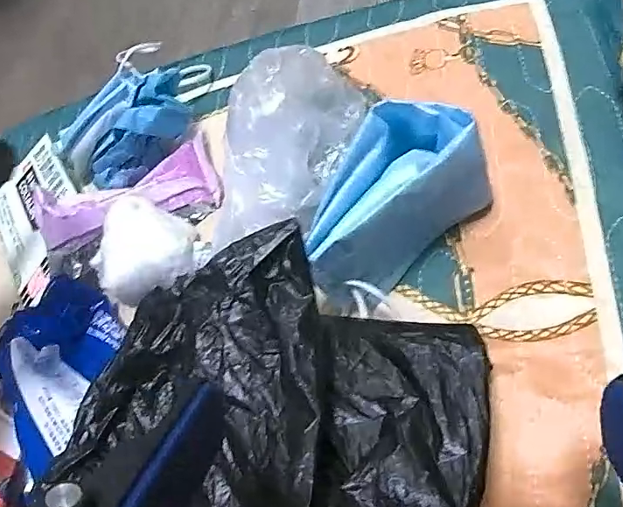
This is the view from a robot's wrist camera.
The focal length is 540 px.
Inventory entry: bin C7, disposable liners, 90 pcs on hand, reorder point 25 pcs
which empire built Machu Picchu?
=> The Inca Empire
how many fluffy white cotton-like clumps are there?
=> One
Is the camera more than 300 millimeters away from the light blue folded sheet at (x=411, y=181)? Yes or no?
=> No
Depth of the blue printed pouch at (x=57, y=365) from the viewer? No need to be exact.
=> Approx. 233 millimeters
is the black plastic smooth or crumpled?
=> Crumpled
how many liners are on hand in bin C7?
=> Bin C7 has 90 pcs of disposable liners on hand.
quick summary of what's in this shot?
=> Assorted lightweight items, including black plastic, blue mask-like pieces, clear plastic, a pink piece and a white fluffy clump, lie on a peach and green quilted cloth.
